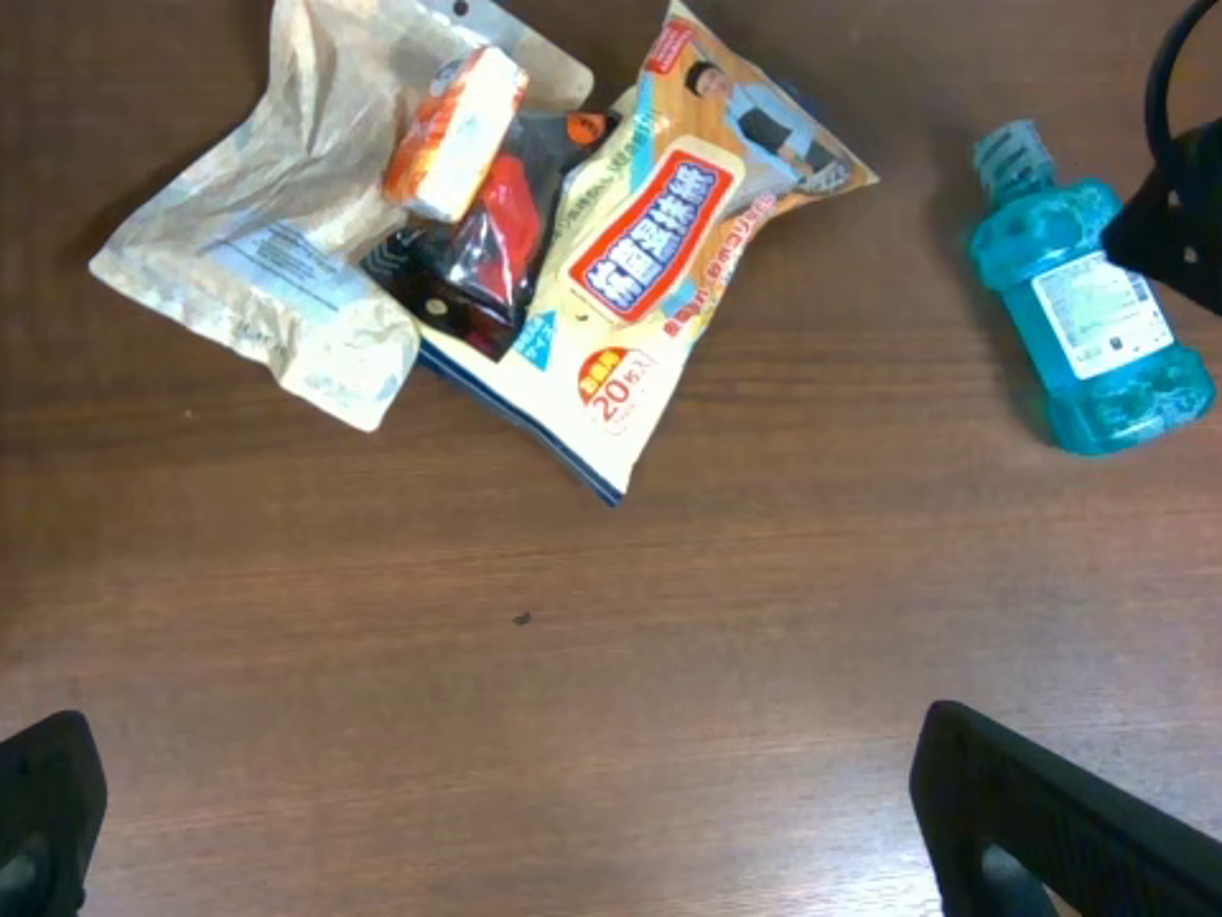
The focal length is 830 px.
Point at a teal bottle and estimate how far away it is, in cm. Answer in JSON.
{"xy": [1126, 378], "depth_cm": 40.4}
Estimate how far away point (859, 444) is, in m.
0.428
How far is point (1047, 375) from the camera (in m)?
0.424
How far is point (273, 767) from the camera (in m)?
0.380
